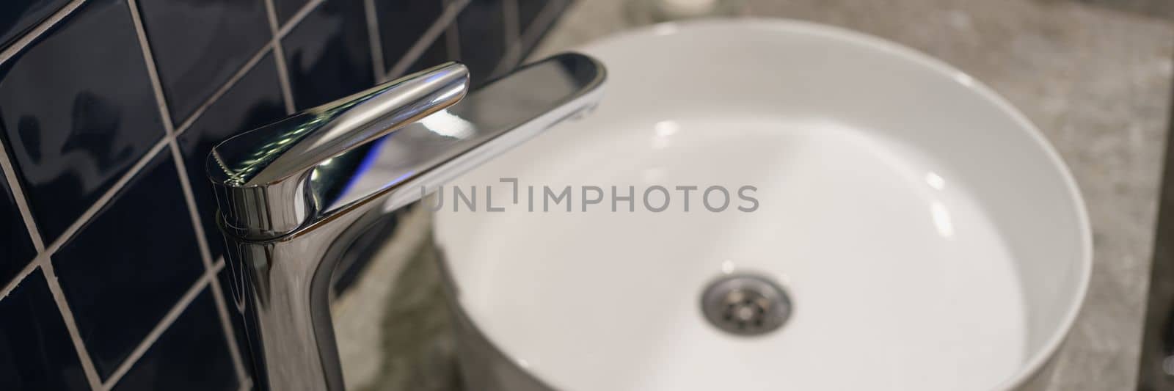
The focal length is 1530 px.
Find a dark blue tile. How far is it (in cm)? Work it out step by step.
Location: (130, 264)
Edges: (95, 365), (170, 158)
Apparent span = √((170 - 95)² + (365 - 158)²) = 220 px
Actual span ≈ 11.7 cm
Distance = focal length · actual span / apparent span = 1530 · 11.7 / 220 = 81.4 cm
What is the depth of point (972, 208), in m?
1.10
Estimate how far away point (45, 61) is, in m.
0.73
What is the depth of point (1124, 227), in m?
1.12
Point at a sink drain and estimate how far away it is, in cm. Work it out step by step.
Location: (745, 304)
Edges: (701, 301), (790, 309)
Apparent span = √((790 - 701)² + (309 - 301)²) = 89 px
Actual span ≈ 6.0 cm
Distance = focal length · actual span / apparent span = 1530 · 6.0 / 89 = 103.1 cm
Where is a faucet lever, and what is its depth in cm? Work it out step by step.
Location: (311, 142)
Edges: (220, 205), (461, 64)
Apparent span = √((461 - 220)² + (205 - 64)²) = 279 px
Actual span ≈ 12.6 cm
Distance = focal length · actual span / apparent span = 1530 · 12.6 / 279 = 69.1 cm
